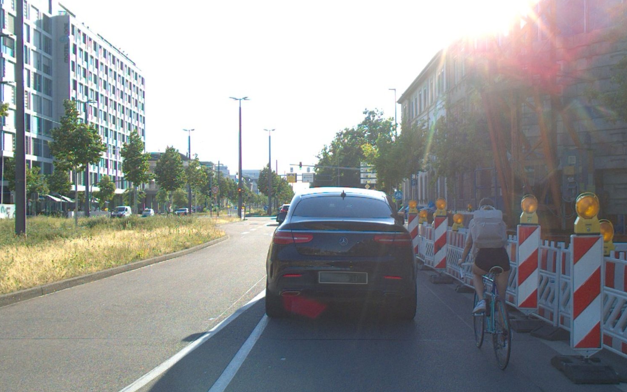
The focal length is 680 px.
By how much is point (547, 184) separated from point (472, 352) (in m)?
7.97

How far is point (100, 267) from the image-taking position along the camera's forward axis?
1449 centimetres

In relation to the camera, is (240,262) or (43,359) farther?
(240,262)

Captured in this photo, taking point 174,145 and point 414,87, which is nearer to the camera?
point 174,145

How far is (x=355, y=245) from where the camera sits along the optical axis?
8186mm

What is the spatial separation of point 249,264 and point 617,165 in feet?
29.6

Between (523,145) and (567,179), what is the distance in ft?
8.77

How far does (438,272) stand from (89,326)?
29.6 ft

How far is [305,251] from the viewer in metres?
8.34

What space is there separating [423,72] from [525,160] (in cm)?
4319

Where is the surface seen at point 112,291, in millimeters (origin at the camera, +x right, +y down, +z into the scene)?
(-3440, 1562, 11974)

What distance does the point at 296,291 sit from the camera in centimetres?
827

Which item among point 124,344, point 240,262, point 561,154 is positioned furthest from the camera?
point 240,262

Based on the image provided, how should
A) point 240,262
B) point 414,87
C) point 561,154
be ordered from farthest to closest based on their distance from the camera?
point 414,87
point 240,262
point 561,154

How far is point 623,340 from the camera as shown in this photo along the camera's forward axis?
663 cm

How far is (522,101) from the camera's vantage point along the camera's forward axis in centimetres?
1436

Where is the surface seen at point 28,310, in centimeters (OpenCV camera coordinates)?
(-397, 153, 984)

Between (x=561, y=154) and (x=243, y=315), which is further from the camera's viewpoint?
(x=561, y=154)

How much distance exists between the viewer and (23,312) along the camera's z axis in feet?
31.5

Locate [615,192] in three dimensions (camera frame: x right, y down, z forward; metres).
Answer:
(6.76, -0.07, 14.92)

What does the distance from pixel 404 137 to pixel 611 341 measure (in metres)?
34.9

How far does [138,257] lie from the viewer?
1738 centimetres

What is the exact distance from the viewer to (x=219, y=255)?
20.5 m
